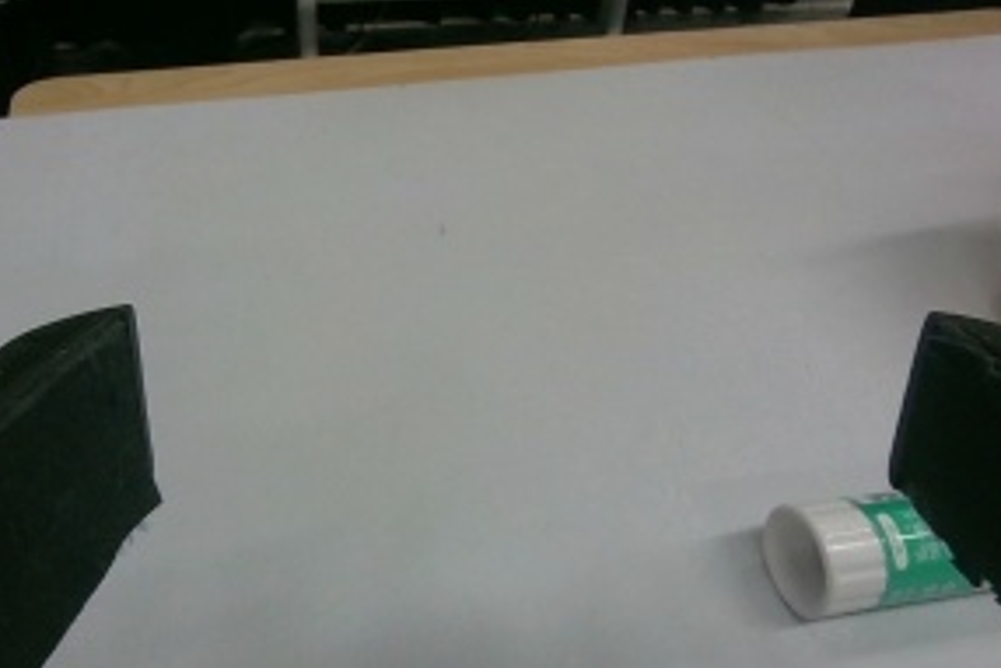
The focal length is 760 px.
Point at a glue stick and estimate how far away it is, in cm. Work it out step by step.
Pixel: (859, 557)
Edge pixels: (860, 496), (878, 607)
Apparent size = sqrt((878 - 860)^2 + (607 - 496)^2) = 112 px
True size ≈ 2.4 cm
Depth = focal length * true size / apparent size = 760 * 2.4 / 112 = 16.3 cm
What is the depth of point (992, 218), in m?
0.334
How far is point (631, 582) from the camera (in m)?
0.186
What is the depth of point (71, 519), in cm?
7.0
